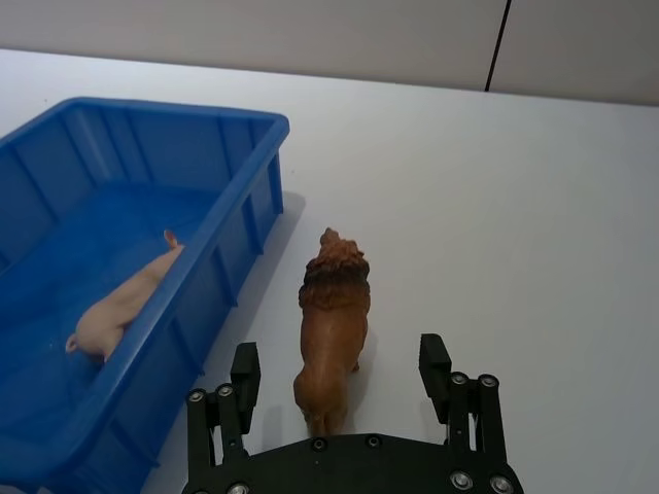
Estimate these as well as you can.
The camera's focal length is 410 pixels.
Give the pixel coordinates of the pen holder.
not in this picture

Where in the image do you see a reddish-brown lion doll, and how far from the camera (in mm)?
x=332, y=320, 179 mm

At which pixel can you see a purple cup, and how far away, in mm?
not found

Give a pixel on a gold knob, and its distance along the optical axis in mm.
no gold knob in this image

